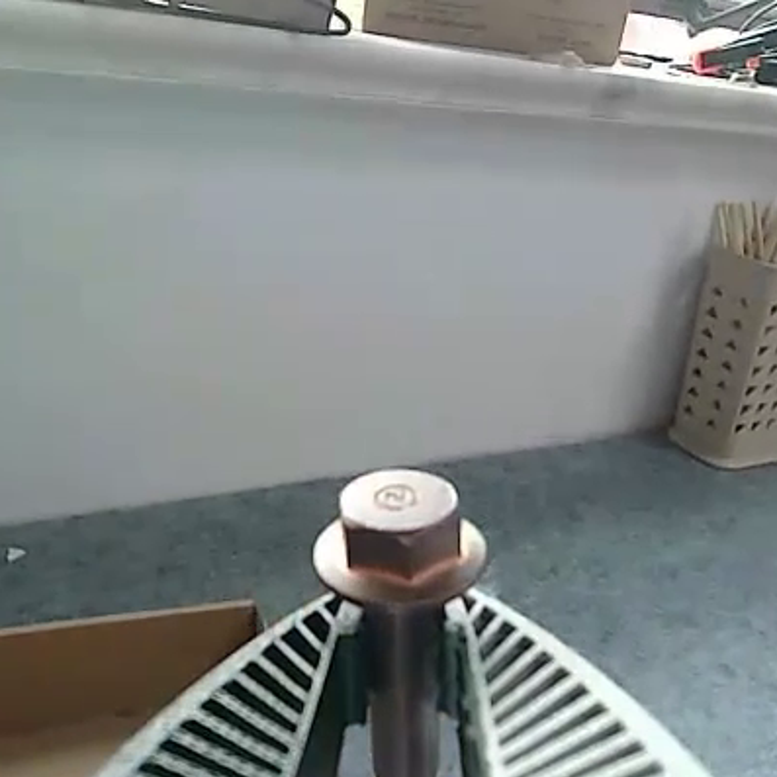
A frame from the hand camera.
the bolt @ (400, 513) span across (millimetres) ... 15
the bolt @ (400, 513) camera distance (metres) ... 0.12
